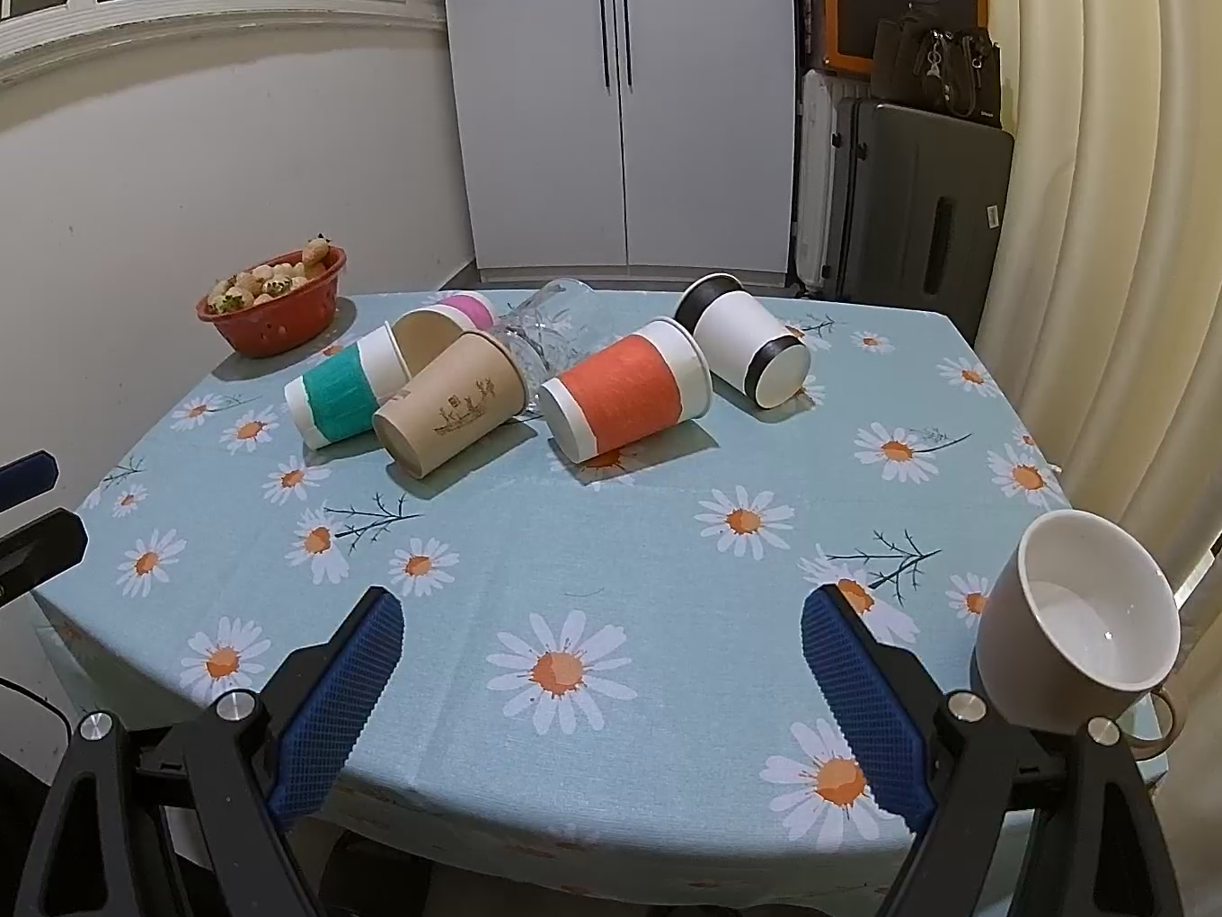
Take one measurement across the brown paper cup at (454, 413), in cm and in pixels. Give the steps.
Actual span ≈ 5.7 cm
Endpoints: (424, 368), (474, 442)
Apparent span = √((474 - 424)² + (442 - 368)²) = 89 px
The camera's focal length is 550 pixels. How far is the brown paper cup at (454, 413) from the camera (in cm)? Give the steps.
Depth = focal length · actual span / apparent span = 550 · 5.7 / 89 = 35.2 cm
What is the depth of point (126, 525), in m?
0.32
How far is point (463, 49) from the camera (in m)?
1.29
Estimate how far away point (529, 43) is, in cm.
126.6
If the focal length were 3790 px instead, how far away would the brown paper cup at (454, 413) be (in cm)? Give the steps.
Depth = focal length · actual span / apparent span = 3790 · 5.7 / 89 = 242.7 cm
